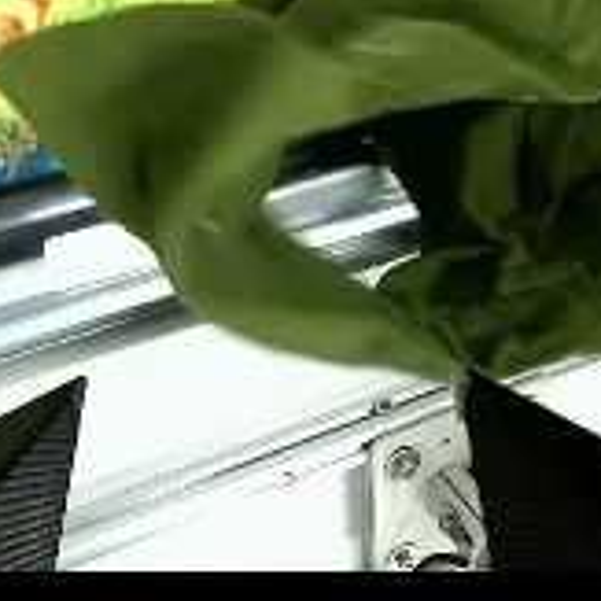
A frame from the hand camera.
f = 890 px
> What's the depth of the point at (348, 267) in this frame in millimeters?
The camera depth at the point at (348, 267) is 364mm.
> Calculate the distance from the point at (23, 134) to the point at (348, 267). (Unit: millimeters)
The Euclidean distance from the point at (23, 134) to the point at (348, 267) measures 141mm.
> How far into the scene is the point at (53, 341), counting from the camera in millimeters?
Measured from the camera, the point at (53, 341) is 330mm away.
> How far away does the point at (123, 492) sit from the point where this was shot in millimeters?
From the viewpoint of this photo, the point at (123, 492) is 379mm away.
> Camera-to-point at (138, 248) range in millimeters?
Relative to the camera, the point at (138, 248) sits at a depth of 327mm.
